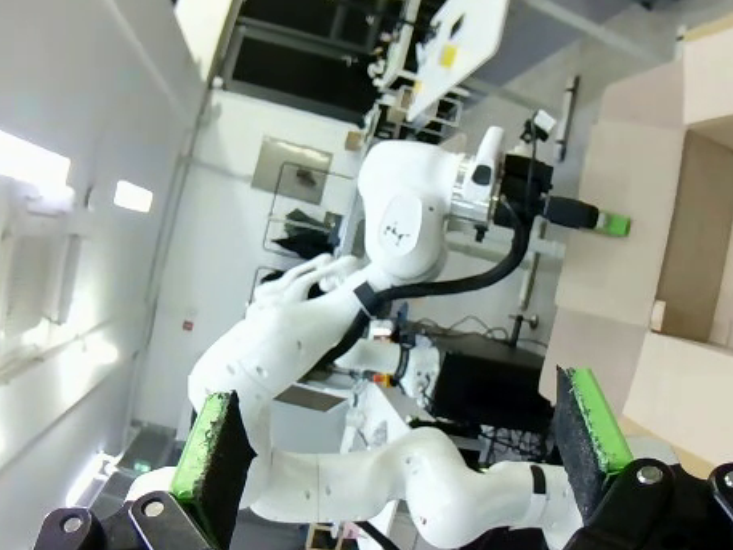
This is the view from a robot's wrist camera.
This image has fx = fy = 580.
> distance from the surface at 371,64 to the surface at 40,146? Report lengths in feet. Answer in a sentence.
The distance is about 5.7 feet.
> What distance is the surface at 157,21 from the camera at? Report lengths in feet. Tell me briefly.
7.1 feet, roughly.
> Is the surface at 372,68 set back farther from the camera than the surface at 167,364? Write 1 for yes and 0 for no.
0
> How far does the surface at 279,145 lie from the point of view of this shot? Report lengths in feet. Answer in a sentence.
It's about 10.2 feet away.
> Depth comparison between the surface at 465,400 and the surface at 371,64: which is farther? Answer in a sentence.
I'd go with the surface at 371,64.
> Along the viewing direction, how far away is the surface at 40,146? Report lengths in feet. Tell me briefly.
5.3 feet, roughly.
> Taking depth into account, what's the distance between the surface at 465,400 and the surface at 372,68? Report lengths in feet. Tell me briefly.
Close to 6.2 feet.
